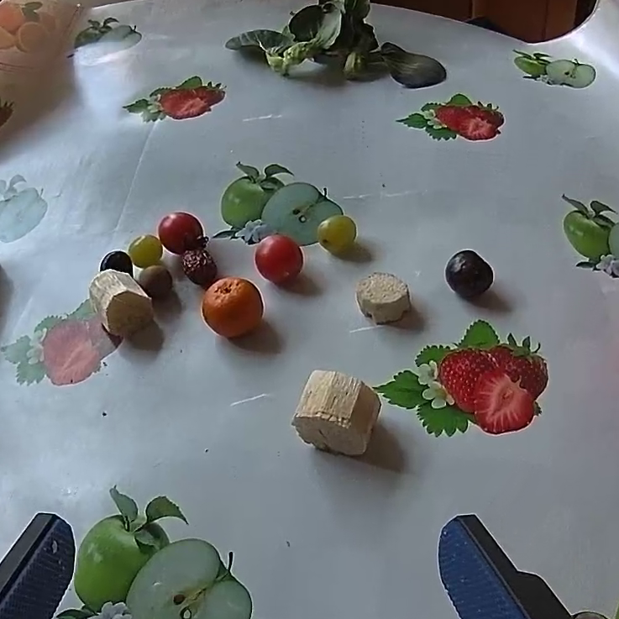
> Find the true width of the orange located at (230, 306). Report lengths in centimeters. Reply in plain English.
Close to 3.4 cm.
